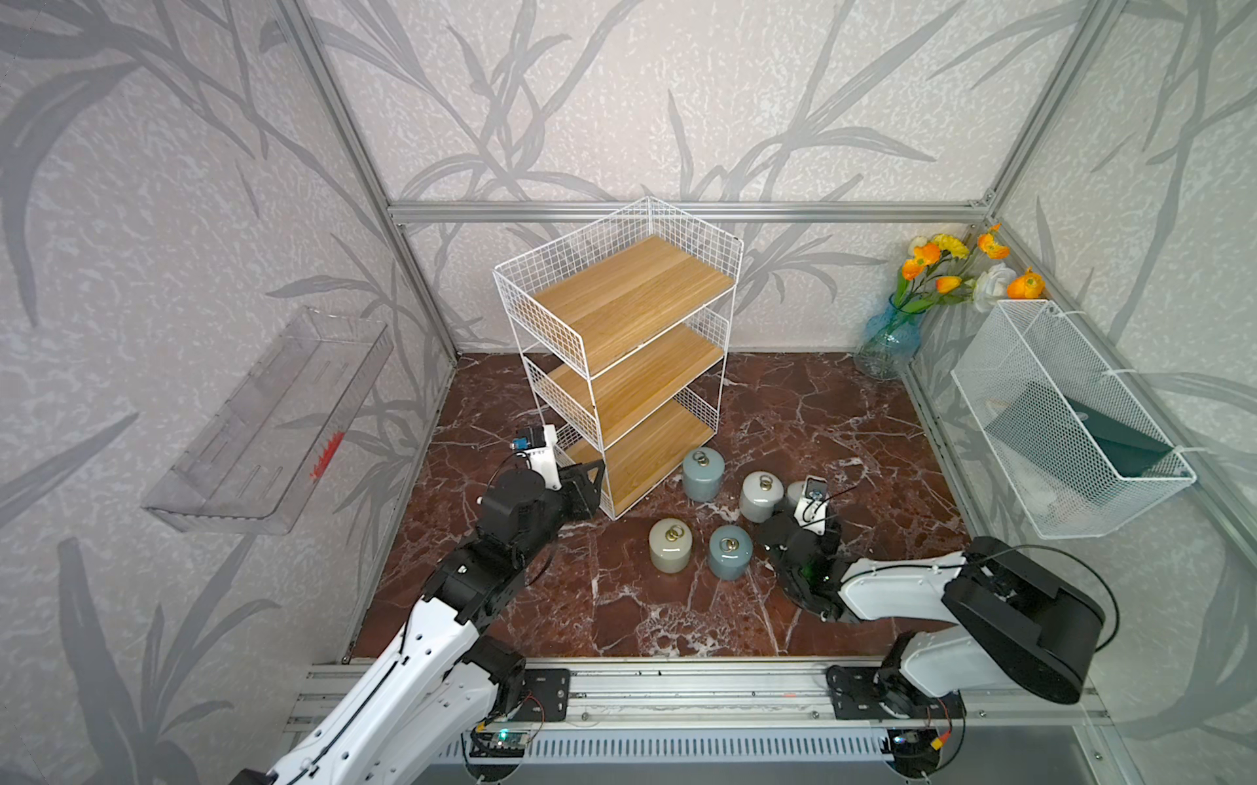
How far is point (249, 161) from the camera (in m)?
0.668
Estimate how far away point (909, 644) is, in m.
0.662
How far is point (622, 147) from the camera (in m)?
0.890
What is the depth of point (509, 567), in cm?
55.9
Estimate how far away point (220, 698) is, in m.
0.623
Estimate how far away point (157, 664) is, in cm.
54.8
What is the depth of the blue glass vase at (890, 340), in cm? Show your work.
Edges: (871, 377), (909, 302)
True size ≈ 19.9 cm
Size in pixels = sqrt((909 - 871)^2 + (377 - 302)^2) = 84 px
Focal length ≈ 480 px
Distance = focal length * true size / size in pixels = 480 * 19.9 / 84 = 113.7 cm
